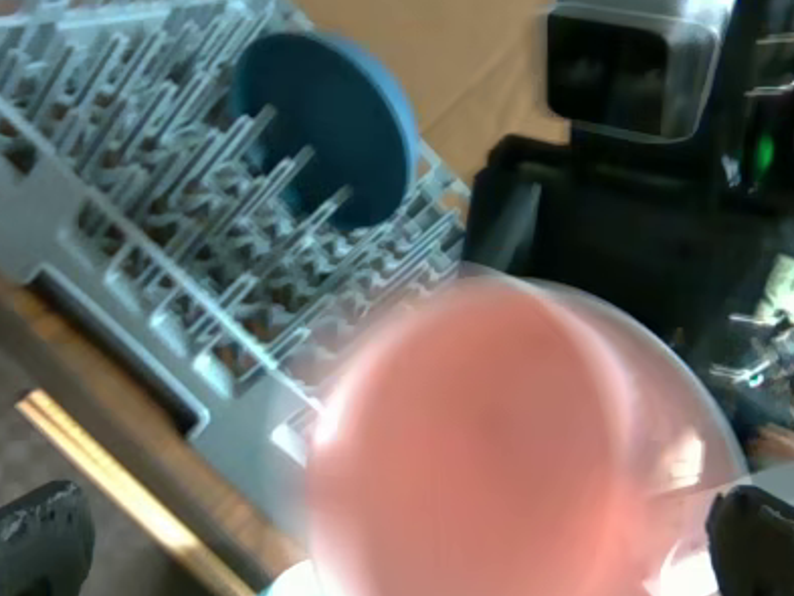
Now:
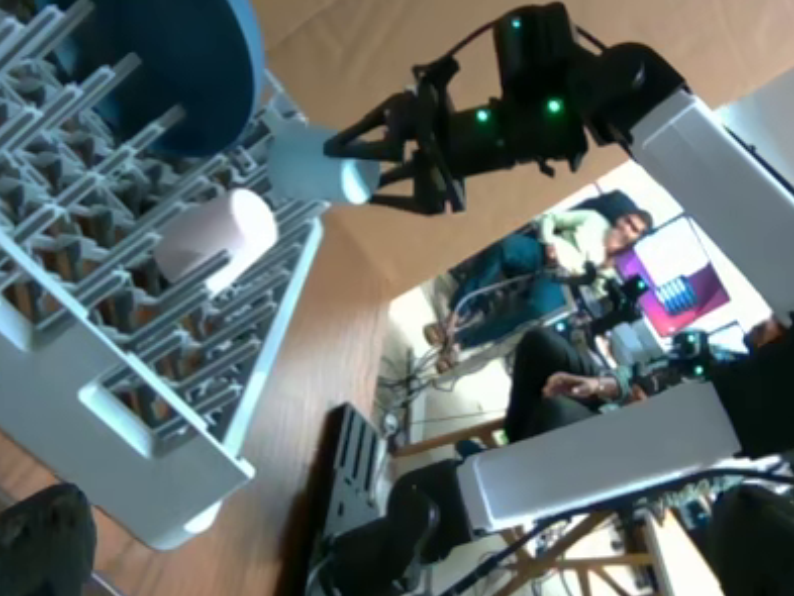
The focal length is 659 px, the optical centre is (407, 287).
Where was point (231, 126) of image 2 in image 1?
[391, 198]
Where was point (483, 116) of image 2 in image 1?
hidden
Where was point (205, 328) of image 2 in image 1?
hidden
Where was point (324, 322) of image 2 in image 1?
hidden
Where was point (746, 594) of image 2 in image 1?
on the gripper
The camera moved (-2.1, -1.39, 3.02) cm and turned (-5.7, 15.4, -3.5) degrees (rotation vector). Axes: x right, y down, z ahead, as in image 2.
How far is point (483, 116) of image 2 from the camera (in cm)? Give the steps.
Same point in image 1: hidden, so can't triangulate
Depth by eye ~ 54.2 cm
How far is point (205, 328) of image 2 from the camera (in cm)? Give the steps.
Same point in image 1: hidden, so can't triangulate
Depth by eye ~ 56.9 cm
